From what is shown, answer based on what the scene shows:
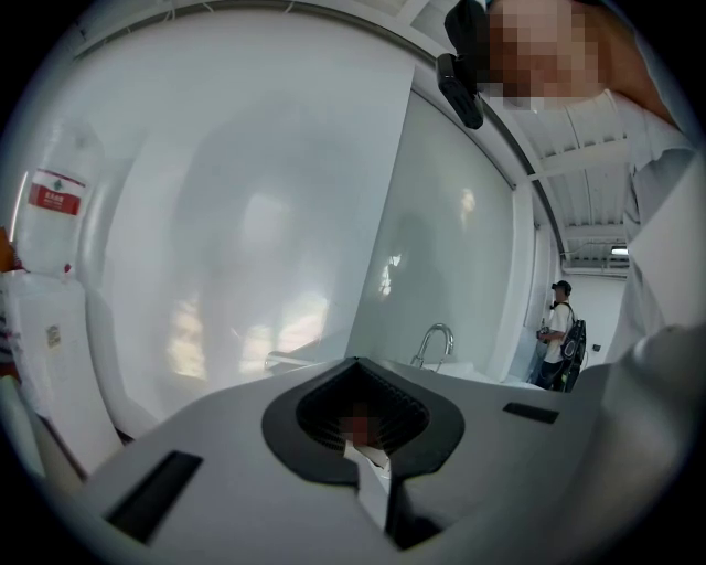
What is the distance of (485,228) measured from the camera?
3.580 feet

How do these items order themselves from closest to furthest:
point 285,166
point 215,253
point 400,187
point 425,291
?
point 215,253 < point 285,166 < point 400,187 < point 425,291

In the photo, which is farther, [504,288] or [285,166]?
[504,288]

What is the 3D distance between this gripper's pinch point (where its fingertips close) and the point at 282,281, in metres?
0.404

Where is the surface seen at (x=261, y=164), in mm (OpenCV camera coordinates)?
(-280, -348, 408)

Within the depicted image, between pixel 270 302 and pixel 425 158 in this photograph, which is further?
pixel 425 158

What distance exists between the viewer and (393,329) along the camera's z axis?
2.562ft

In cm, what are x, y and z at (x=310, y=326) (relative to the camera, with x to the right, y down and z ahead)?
(-13.3, 14.1, 48.4)

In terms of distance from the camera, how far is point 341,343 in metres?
0.523

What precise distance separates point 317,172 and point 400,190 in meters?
0.476

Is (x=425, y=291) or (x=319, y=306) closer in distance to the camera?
(x=319, y=306)

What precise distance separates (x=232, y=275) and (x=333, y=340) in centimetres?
36.0

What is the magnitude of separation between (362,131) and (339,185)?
277 millimetres

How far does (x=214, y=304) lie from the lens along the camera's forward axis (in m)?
0.384

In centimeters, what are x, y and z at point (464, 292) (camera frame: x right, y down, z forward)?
(74.0, 9.1, 99.4)

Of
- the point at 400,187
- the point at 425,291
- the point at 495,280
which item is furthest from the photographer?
the point at 495,280

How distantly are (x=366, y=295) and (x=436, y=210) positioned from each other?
0.644m

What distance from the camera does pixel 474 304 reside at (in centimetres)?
105.4

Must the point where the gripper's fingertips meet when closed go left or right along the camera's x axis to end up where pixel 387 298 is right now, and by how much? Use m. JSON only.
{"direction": "right", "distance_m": 0.147}

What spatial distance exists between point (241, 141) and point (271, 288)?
0.485 meters

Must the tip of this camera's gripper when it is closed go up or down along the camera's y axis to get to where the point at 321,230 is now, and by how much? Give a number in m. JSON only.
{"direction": "up", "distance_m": 0.203}

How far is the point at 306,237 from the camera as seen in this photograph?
470 millimetres

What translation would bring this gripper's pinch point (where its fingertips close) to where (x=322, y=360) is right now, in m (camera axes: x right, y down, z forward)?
(-0.111, 0.209, 0.392)

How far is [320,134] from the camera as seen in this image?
0.462 meters

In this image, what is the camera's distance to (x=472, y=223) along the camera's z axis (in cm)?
101.3

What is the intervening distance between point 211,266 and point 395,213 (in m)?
0.761

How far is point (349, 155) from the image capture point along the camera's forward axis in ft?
1.650
